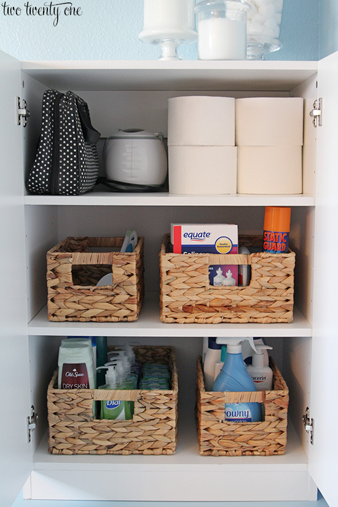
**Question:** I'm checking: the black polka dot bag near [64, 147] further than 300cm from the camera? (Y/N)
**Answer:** N

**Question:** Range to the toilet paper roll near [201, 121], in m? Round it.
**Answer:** 1.65m

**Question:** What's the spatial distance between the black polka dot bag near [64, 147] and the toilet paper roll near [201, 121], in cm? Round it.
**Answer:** 29cm

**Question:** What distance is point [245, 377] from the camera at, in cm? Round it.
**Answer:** 169cm

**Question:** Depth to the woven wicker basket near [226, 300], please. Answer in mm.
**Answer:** 1663mm

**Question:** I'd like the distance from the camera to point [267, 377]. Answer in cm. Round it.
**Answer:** 175cm

